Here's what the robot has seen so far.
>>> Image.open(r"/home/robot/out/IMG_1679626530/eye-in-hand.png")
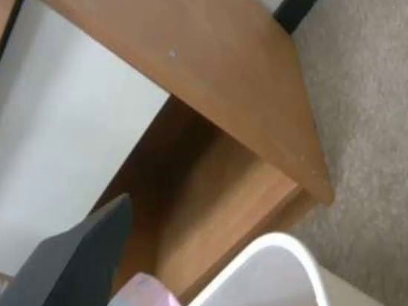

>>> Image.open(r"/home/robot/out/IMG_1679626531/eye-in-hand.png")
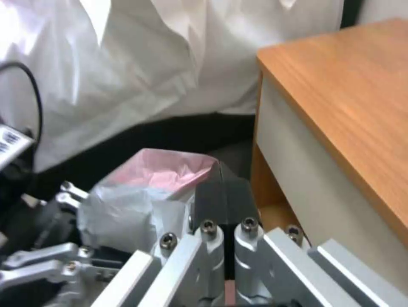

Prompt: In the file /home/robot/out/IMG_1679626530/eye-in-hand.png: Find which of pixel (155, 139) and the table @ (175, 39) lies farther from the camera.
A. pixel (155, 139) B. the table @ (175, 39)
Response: A

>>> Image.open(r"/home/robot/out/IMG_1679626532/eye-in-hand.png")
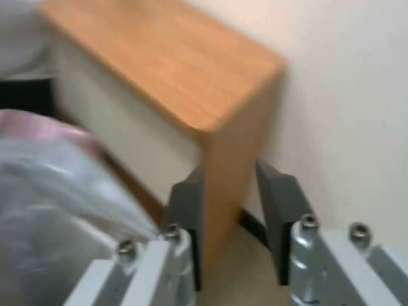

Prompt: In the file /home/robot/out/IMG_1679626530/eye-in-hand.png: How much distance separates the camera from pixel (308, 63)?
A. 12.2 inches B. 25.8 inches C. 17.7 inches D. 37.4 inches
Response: B

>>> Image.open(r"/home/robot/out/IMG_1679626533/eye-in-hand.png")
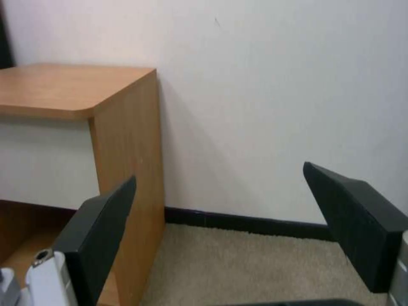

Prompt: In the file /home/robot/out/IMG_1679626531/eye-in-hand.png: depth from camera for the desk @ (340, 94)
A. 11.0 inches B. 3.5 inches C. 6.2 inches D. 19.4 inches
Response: A

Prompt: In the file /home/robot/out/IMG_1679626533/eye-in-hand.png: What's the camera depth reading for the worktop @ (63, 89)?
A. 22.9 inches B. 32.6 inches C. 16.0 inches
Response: C

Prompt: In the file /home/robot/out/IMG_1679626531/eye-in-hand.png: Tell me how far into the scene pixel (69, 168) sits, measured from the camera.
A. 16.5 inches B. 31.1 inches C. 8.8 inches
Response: A

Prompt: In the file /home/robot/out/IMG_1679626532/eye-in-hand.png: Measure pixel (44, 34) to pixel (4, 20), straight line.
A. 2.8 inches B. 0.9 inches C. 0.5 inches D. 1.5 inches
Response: A

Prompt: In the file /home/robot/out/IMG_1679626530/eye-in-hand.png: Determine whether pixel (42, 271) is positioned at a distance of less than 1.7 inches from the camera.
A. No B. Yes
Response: A

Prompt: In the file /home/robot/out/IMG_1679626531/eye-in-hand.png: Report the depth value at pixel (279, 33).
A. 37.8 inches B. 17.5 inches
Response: B

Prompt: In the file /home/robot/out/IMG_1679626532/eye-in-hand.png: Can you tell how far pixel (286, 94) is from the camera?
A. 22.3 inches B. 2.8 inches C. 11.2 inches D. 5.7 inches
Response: A

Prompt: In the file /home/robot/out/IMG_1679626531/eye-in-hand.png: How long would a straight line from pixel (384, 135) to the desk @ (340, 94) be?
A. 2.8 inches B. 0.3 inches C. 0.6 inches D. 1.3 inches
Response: A

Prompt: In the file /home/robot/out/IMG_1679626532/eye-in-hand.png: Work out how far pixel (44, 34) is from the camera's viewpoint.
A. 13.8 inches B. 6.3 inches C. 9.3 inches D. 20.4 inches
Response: D

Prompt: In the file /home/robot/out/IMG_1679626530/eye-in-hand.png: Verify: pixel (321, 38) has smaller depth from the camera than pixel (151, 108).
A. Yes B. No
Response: B

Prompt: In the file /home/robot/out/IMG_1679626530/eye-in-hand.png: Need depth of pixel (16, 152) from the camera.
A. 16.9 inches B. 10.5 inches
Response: A

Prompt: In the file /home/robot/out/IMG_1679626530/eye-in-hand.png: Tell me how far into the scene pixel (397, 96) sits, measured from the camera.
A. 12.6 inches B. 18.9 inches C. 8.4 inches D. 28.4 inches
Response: B

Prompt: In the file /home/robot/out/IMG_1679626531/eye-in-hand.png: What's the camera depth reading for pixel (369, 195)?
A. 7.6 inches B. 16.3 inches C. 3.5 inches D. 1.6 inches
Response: A

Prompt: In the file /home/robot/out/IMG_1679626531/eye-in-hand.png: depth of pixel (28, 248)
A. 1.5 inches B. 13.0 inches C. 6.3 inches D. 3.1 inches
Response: C

